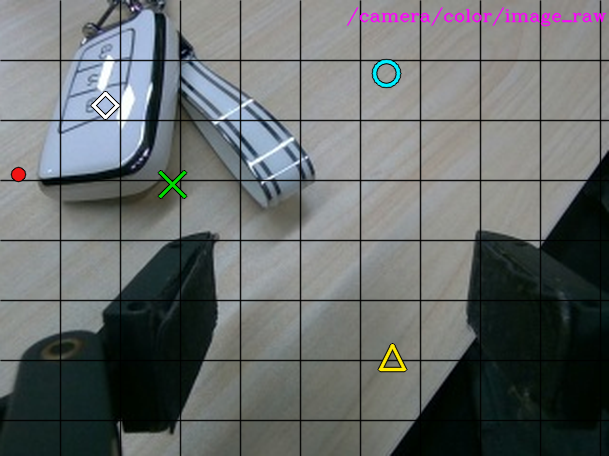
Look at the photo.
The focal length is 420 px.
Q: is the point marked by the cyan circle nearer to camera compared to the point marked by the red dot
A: No.
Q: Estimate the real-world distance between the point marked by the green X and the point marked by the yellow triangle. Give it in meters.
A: 0.090m.
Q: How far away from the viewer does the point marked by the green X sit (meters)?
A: 0.140m.
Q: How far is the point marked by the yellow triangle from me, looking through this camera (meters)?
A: 0.120m.
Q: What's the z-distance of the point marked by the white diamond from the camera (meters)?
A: 0.126m.
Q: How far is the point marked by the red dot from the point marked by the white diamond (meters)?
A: 0.042m.
